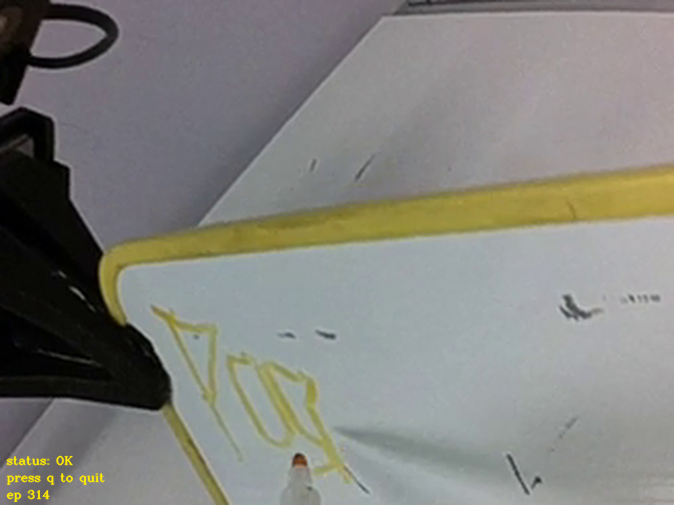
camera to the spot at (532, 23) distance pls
The camera is 54.3 centimeters from the spot at (532, 23).
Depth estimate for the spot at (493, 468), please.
It's 13.0 centimeters away.
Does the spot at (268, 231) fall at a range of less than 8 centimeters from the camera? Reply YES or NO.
NO
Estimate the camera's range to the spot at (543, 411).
11.5 centimeters or so.
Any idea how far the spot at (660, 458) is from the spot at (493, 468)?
3.5 centimeters
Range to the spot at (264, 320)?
Around 14.9 centimeters.
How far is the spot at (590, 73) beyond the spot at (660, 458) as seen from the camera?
Something like 35.2 centimeters.
